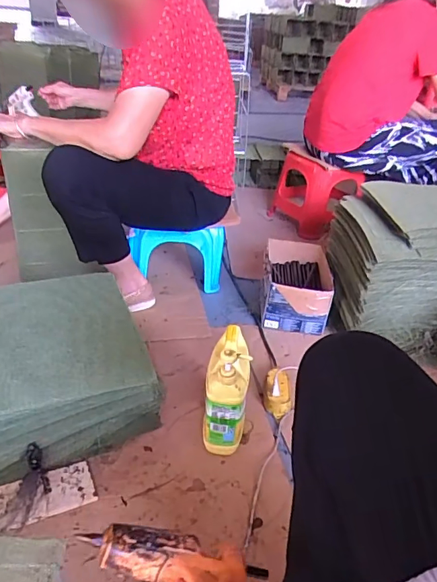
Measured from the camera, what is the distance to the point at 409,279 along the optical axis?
3.533 feet

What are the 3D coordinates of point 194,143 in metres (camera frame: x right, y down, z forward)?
(-0.059, -0.362, 1.140)

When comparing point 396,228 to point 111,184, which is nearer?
point 111,184

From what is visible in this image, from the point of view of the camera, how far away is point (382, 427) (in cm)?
44.8

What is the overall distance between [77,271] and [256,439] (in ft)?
2.52

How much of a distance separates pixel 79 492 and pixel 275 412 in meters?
0.41

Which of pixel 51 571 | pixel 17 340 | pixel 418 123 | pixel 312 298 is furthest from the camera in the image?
pixel 418 123

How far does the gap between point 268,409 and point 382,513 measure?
56.8 cm

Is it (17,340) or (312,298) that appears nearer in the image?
(17,340)

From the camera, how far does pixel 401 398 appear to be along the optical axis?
45.5cm

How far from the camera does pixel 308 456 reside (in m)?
0.46

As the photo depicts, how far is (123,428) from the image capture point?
2.968ft

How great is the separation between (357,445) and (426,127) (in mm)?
1427

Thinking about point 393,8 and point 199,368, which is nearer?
point 199,368

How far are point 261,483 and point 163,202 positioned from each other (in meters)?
0.66

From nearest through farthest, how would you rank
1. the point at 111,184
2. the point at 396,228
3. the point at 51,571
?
the point at 51,571 → the point at 111,184 → the point at 396,228

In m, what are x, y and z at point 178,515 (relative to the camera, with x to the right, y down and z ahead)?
(-0.067, 0.378, 0.783)

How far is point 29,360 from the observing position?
771 millimetres

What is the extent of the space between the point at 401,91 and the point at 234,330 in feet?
3.79

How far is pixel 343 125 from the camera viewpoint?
1.57 m

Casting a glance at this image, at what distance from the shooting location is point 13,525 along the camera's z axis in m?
0.71

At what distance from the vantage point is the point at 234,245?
5.290 feet

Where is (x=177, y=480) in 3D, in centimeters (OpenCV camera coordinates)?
(-7.3, 34.2, 83.7)
